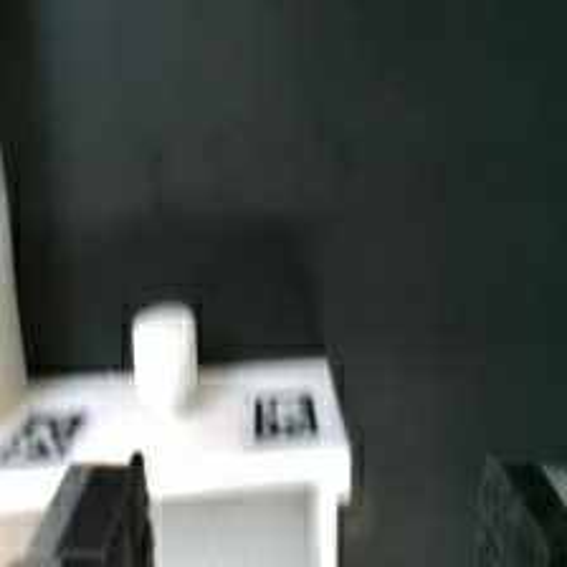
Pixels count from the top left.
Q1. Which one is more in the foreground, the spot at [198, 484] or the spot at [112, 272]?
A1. spot at [198, 484]

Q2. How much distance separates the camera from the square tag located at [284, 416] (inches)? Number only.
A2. 5.1

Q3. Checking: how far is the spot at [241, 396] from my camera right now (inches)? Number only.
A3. 5.5

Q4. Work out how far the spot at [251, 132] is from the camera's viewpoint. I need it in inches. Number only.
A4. 5.6

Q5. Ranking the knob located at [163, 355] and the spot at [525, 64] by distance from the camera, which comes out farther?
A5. spot at [525, 64]

